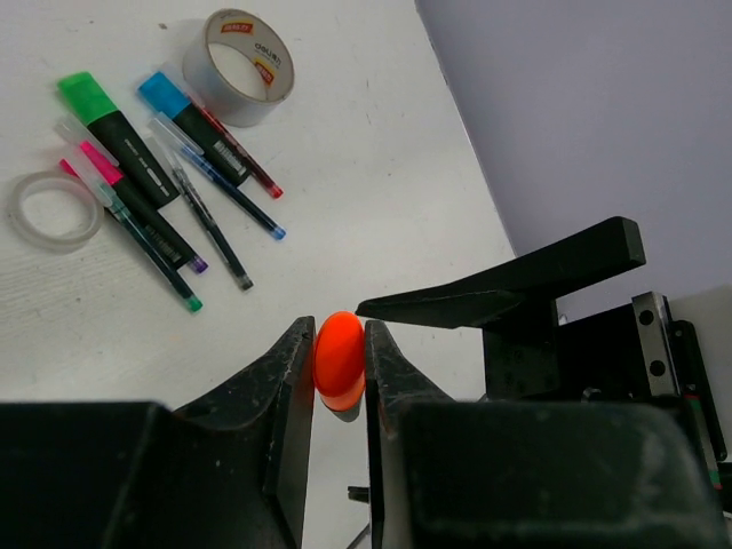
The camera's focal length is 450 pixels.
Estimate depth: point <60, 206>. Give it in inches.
approx. 11.6 in

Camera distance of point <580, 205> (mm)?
approx. 642 mm

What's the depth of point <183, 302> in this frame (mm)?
approx. 347 mm

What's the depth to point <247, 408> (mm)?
approx. 75 mm

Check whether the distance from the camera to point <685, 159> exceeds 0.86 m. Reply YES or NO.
NO

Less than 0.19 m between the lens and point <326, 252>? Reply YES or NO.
NO

